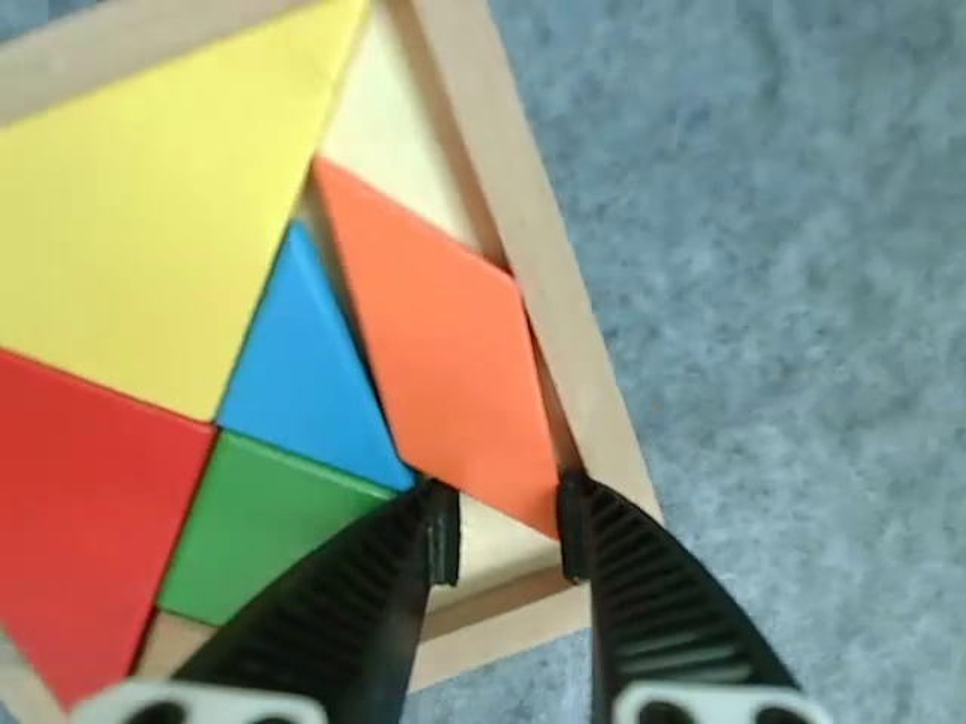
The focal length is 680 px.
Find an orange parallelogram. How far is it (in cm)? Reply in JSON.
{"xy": [438, 353], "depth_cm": 11.0}
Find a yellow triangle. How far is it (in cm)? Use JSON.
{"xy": [150, 210], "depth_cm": 9.6}
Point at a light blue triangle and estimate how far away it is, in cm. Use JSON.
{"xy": [304, 379], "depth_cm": 10.8}
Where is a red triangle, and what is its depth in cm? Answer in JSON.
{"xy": [76, 513], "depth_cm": 11.1}
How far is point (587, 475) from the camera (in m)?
0.118
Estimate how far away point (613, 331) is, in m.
0.117
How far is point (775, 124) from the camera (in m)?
0.109
